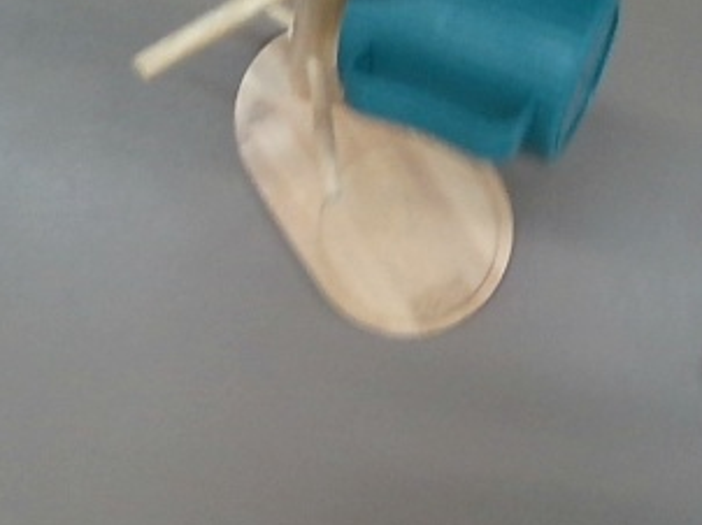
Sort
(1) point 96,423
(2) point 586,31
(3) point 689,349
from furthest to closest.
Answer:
(3) point 689,349 → (1) point 96,423 → (2) point 586,31

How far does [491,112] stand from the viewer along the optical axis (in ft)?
1.163

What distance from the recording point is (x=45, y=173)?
58.4 cm

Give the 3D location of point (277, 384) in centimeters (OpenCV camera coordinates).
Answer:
(-4.8, 8.2, 59.5)

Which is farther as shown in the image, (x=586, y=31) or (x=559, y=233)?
(x=559, y=233)

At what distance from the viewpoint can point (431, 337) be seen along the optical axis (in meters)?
0.604

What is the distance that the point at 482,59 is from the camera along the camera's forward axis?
0.343m

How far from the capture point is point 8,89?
58.2 cm

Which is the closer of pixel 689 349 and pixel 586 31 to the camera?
pixel 586 31

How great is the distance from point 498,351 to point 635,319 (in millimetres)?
99

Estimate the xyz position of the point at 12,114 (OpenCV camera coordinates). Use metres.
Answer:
(-0.215, -0.093, 0.582)

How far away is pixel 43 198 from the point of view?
58.3 centimetres

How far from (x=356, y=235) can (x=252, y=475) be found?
0.568 feet

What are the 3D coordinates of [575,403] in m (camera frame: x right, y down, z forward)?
(0.154, 0.097, 0.613)

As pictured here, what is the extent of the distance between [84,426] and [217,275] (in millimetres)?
131

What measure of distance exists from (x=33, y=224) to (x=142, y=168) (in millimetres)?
78

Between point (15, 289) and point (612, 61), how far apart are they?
423mm

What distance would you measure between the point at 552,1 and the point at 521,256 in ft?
0.955

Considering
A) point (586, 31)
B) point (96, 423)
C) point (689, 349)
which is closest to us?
point (586, 31)

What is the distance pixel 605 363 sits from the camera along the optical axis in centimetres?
61.5

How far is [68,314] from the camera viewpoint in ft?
1.913

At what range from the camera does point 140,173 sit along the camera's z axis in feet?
1.933
